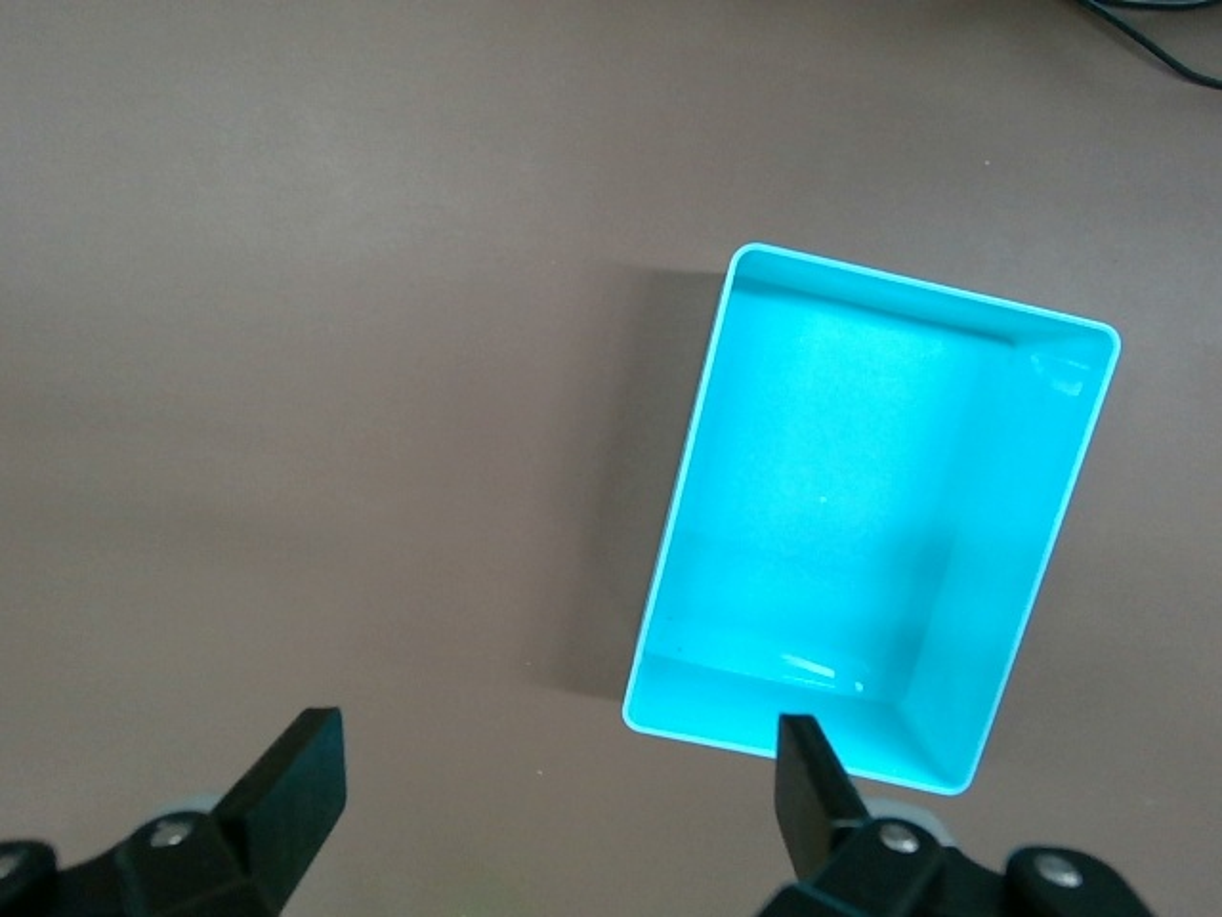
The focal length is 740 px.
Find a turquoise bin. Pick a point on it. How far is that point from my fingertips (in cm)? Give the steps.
Where the fingertips would meet: at (567, 730), depth ≈ 16.4 cm
Turquoise bin: at (888, 438), depth ≈ 55.2 cm
Forward = object depth - fingertip depth = 55.2 - 16.4 = 38.8 cm
Right of the fingertips ≈ 21.5 cm
Down from the fingertips ≈ -7.7 cm
Distance = √(forward² + right² + down²) = √(38.8² + 21.5² + (-7.7)²) = 45.0 cm
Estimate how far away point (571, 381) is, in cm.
55.2
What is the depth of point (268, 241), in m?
0.539
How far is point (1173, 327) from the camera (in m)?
0.536
